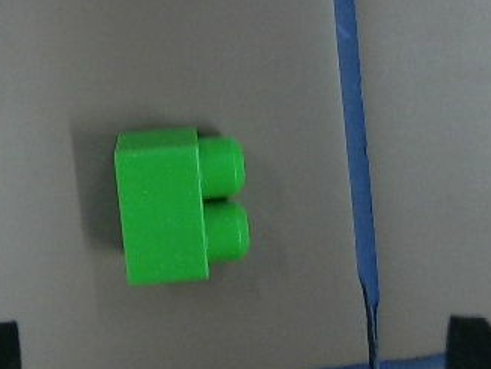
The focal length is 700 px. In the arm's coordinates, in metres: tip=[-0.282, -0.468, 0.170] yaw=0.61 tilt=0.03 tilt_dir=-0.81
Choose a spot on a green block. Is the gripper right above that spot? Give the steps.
Green block: at (176, 176)
Where the gripper would land: (203, 162)
Error right in the picture ≈ -0.012 m
Error up in the picture ≈ -0.005 m
Picture right, in the arm's axes = (cos(yaw), sin(yaw)) = (cos(0.61), sin(0.61)) = (0.820, 0.573)
Picture up, in the arm's axes = (-sin(yaw), cos(yaw)) = (-0.573, 0.820)
Move = error right × picture right + error up × picture up = -0.012 × (0.820, 0.573) + (-0.005) × (-0.573, 0.820) = (-0.007, -0.011) m
Target = tip + move = (-0.282, -0.468) + (-0.007, -0.011) = (-0.289, -0.479) m
Length of the move = √((-0.007)² + (-0.011)²) = 0.013 m
Lined up (within 0.02 m)? 0.013 < 0.02, so yes
